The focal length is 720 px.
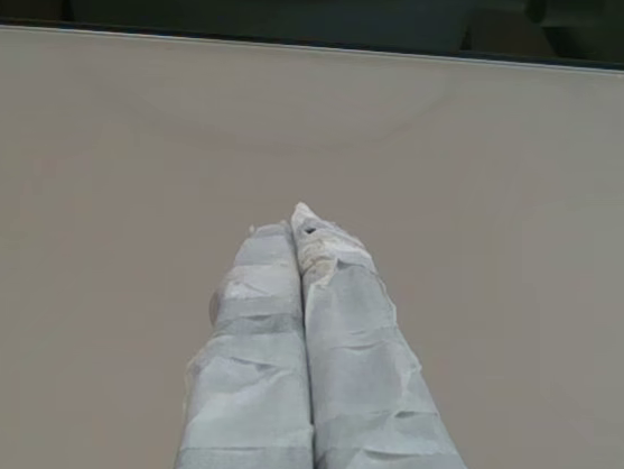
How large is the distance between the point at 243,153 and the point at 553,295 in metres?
0.14

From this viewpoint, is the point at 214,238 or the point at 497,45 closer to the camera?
the point at 214,238

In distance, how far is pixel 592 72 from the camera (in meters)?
0.40

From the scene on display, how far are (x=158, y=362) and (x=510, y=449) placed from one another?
127 mm

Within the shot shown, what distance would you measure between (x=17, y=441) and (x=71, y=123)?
0.514 ft

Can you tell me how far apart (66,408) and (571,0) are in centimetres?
35.9

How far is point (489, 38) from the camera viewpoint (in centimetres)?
40.5

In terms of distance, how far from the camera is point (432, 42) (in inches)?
15.64

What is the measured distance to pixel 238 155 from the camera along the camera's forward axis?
0.33 metres

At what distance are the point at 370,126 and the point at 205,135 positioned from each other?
7.9 centimetres

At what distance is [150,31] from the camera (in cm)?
37.8

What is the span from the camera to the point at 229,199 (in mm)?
312

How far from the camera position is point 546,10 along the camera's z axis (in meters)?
0.43

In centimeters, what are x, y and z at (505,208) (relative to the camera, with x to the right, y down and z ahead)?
(8.4, -1.1, 32.7)

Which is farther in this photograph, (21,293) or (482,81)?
(482,81)

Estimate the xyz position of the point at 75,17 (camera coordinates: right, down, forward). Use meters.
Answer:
(-0.126, -0.115, 0.379)

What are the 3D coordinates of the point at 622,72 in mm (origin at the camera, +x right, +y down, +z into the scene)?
(160, -84, 400)

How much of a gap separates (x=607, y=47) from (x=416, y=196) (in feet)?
0.54

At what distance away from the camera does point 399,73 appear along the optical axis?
379mm

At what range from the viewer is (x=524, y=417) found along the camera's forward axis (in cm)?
26.3
